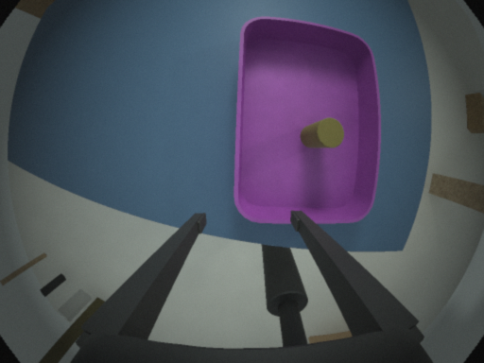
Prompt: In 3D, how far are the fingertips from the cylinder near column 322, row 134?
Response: roughly 0.129 m

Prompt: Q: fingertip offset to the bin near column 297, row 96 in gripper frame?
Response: I'd say 0.078 m to the right, 0.137 m up and 0.142 m forward.

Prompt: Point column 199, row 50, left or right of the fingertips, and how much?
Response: Roughly 0.081 m to the left.

